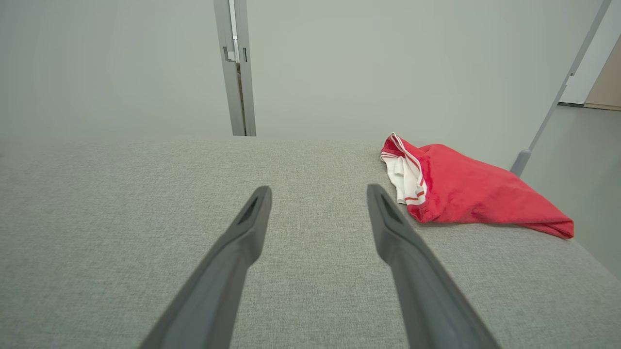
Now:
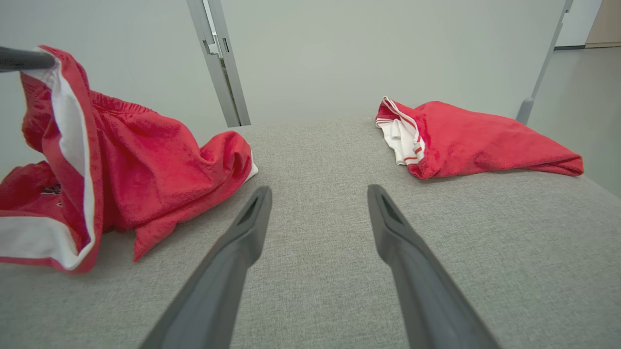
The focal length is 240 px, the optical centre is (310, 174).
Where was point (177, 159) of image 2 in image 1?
moved
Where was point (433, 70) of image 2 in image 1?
[439, 109]
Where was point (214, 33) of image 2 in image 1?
[235, 41]
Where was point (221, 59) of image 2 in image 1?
[237, 66]
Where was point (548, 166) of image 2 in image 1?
[541, 225]
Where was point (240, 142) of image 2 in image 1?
moved
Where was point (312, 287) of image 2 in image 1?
[302, 319]
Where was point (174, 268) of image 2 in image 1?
[164, 278]
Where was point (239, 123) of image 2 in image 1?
[245, 134]
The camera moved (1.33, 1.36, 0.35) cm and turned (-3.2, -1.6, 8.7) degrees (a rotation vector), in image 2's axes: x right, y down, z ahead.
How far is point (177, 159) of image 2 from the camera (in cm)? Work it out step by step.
Match in image 1: it moved, so can't triangulate
Estimated depth ≈ 21.8 cm
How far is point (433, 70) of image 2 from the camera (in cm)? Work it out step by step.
Match in image 1: (439, 109)
Lens distortion: small
With the camera's turn undone = (439, 109) rotated by (3.2, 1.6, -8.7) degrees = (438, 73)
Disparity in x = 438 - 433 = 5 px, too small to triangulate
Estimated depth ≈ 72.4 cm
